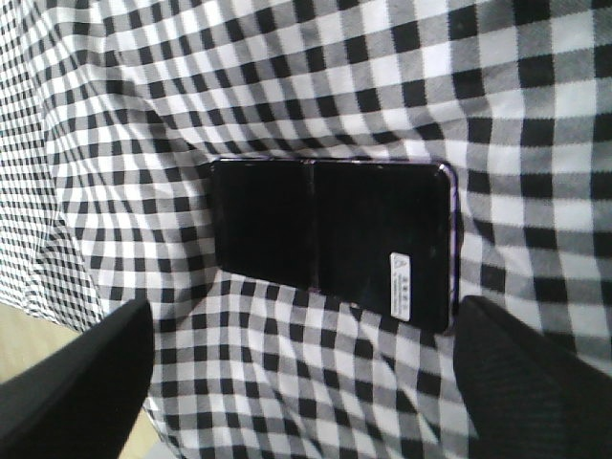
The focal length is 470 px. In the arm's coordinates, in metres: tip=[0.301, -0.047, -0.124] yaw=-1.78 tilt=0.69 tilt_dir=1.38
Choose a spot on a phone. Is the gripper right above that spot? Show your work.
Phone: at (336, 240)
Where the gripper would land: (468, 220)
Gap right in the picture ~ -0.069 m
Gap up in the picture ~ -0.032 m
Picture right, in the arm's axes = (cos(yaw), sin(yaw)) = (cos(-1.78), sin(-1.78)) = (-0.208, -0.978)
Picture up, in the arm's axes = (-sin(yaw), cos(yaw)) = (0.978, -0.208)
Move = gap right * picture right + gap up * picture up = -0.069 * (-0.208, -0.978) + (-0.032) * (0.978, -0.208) = (-0.017, 0.074) m
Goal = tip + move = (0.301, -0.047) + (-0.017, 0.074) = (0.284, 0.027) m
Length of the move = sqrt((-0.017)**2 + 0.074**2) = 0.076 m
Lined up (within 0.02 m)? 0.076 >= 0.02, so no
